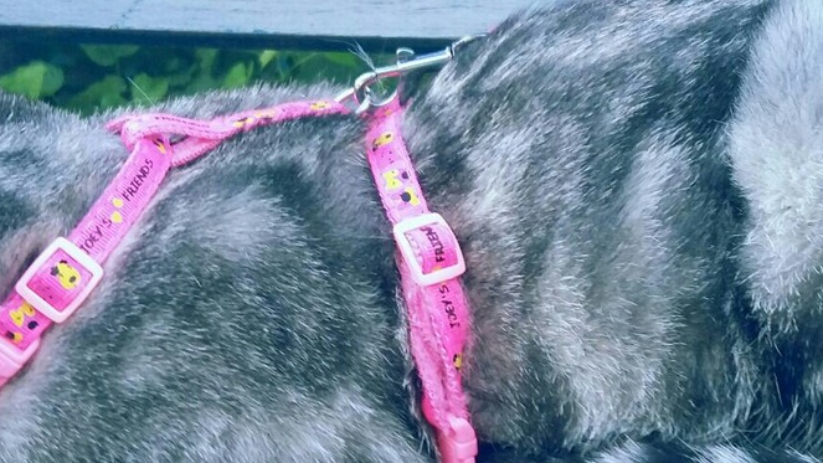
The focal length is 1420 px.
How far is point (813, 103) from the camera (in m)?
0.308
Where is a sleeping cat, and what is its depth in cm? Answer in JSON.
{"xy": [648, 302], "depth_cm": 31.6}
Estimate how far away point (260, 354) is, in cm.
31.3
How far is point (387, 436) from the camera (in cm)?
31.5
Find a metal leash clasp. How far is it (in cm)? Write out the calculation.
Pixel: (397, 76)
Opposite edges: (338, 99), (479, 36)
Span in the image = √((479 - 338)² + (99 - 36)²) = 154 px
Real span ≈ 3.9 cm
Distance from the camera = focal length × real span / span in the image = 1420 × 3.9 / 154 = 36.0 cm
